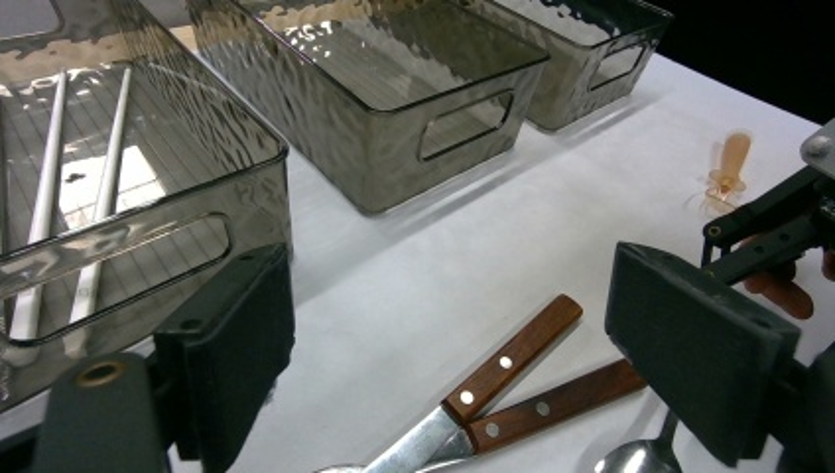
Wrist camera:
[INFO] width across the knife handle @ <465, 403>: 15mm.
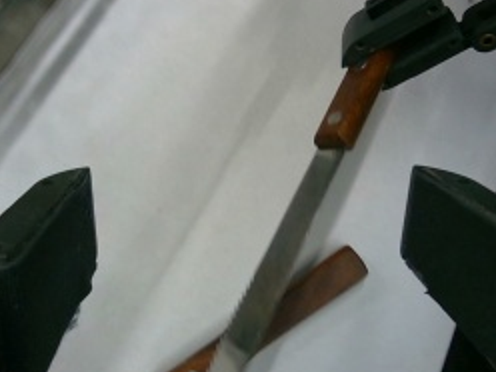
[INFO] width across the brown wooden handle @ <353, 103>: 14mm.
